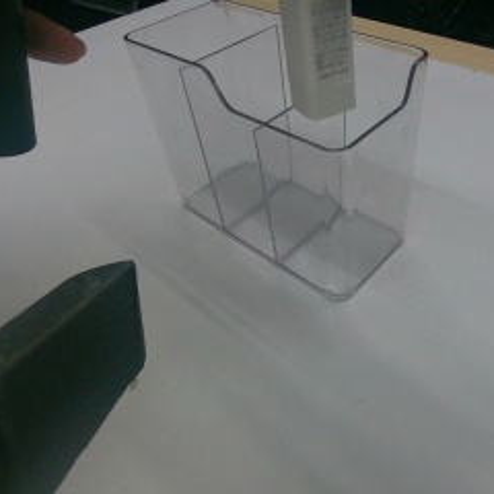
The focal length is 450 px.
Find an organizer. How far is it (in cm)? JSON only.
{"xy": [293, 180], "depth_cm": 17.4}
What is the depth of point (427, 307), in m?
0.209
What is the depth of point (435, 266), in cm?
22.7
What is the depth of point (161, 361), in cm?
19.8
